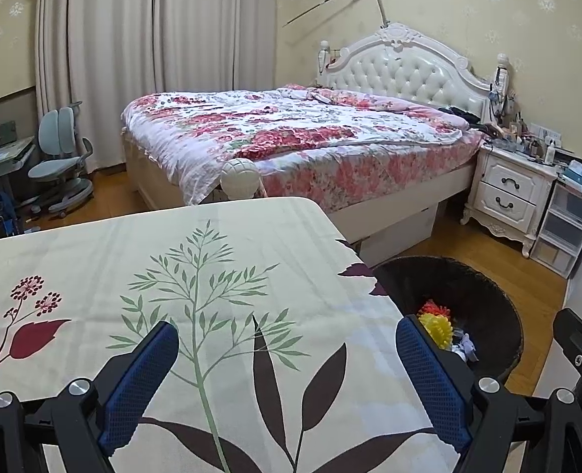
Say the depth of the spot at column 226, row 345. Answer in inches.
10.0 in
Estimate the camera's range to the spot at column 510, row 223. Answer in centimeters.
151.4 cm
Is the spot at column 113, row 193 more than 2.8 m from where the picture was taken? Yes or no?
No
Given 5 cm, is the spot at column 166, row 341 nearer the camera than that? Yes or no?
No
